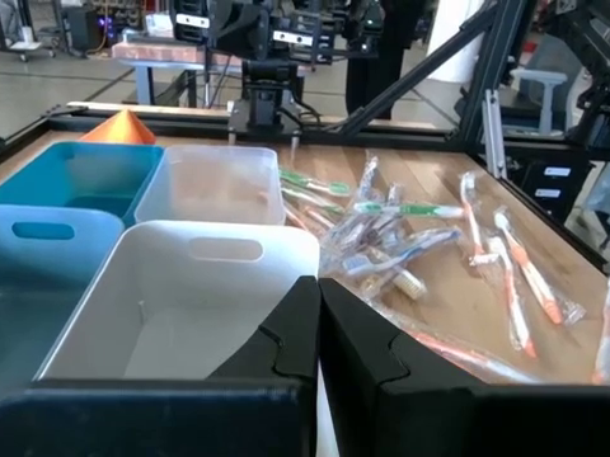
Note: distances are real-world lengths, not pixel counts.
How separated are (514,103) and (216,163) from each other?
229.6cm

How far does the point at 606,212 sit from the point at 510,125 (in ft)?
2.414

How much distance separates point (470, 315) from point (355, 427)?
32.5 cm

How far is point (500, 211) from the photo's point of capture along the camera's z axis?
20.59 inches

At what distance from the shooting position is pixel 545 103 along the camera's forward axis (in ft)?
7.196

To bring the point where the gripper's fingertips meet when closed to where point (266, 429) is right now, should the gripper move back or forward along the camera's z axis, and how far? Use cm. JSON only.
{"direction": "back", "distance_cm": 7.5}

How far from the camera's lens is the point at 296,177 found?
0.578 m

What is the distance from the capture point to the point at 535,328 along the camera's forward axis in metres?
0.361

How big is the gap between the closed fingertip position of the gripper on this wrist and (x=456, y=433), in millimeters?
71

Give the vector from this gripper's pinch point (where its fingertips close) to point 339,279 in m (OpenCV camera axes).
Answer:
(0.026, 0.024, 0.244)

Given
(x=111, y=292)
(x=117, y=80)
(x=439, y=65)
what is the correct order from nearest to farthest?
1. (x=111, y=292)
2. (x=439, y=65)
3. (x=117, y=80)

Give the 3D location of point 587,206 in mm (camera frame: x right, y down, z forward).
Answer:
(1651, -130, 2490)

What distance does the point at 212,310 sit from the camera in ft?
1.091

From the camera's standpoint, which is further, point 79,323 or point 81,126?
point 81,126

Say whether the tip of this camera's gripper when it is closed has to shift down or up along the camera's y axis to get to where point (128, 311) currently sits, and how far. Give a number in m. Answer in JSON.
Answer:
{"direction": "down", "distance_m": 0.039}

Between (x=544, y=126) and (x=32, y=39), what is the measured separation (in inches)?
223.80

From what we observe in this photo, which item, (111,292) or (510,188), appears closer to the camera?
(111,292)

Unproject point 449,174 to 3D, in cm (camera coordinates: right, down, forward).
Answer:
(22.5, -8.5, 66.1)

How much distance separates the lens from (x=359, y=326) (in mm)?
77

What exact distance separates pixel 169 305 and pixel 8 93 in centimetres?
446.5

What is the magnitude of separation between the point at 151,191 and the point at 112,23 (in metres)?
6.310

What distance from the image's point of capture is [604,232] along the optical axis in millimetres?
2426

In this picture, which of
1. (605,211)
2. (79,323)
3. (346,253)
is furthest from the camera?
(605,211)

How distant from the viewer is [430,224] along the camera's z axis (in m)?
0.504

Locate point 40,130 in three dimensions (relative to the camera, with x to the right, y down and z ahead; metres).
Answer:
(-0.433, -0.161, 0.644)

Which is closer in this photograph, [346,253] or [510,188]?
[346,253]

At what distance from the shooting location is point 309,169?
0.626 m
